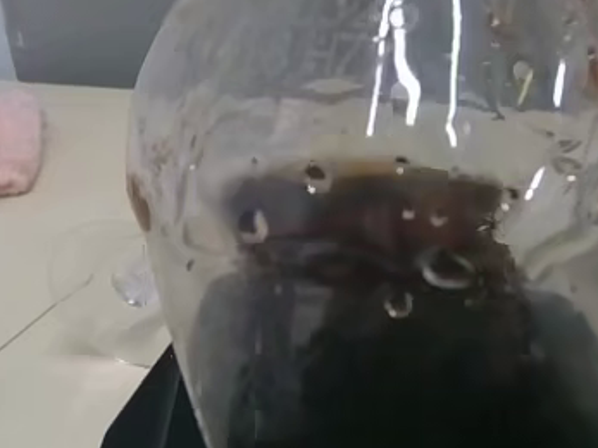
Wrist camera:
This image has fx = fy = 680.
**What depth would a depth sensor at the camera report for the spot at 26,43?
a: 32.2 cm
b: 50.3 cm
c: 78.4 cm
d: 20.7 cm**
c

**what is distance of the spot at 16,62 to the camera
a: 37.0 cm
b: 80.2 cm**
b

**What is the depth value of the spot at 59,150?
a: 52.4 cm
b: 96.2 cm
c: 28.6 cm**
a

**Is it the spot at 114,433 or the spot at 52,338 that's closer to the camera?
a: the spot at 52,338
b: the spot at 114,433**
b

